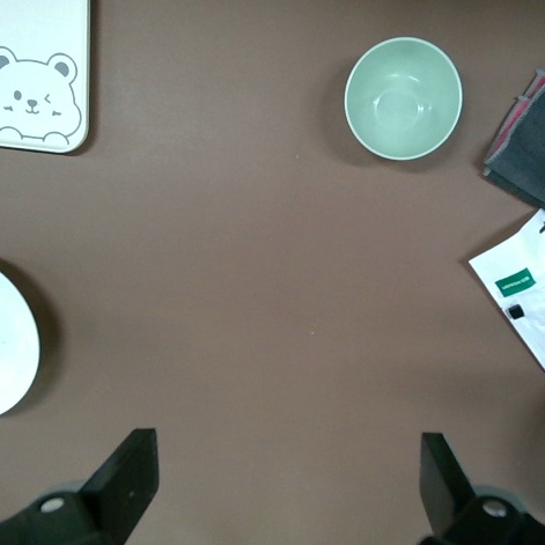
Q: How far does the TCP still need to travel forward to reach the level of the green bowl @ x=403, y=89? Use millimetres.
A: 361 millimetres from the fingertips.
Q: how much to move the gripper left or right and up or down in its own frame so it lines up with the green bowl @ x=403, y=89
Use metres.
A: You'd move 0.104 metres to the right and 0.231 metres up.
